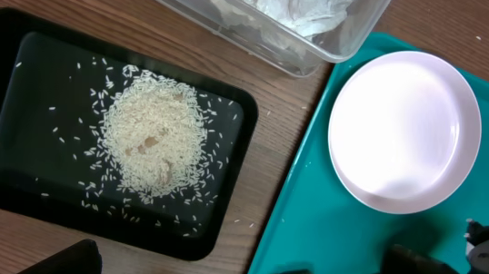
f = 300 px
If the image were rotated by four quarter turns, would the teal tray at (327, 237) sit on the left or right?
right
If a crop mistakenly cut the part of the teal tray at (327, 237) out of the photo, which half was kept, left or right?
left
Compared with the left side of the image, does the right side show more or less of the black tray at (10, 172)?
less
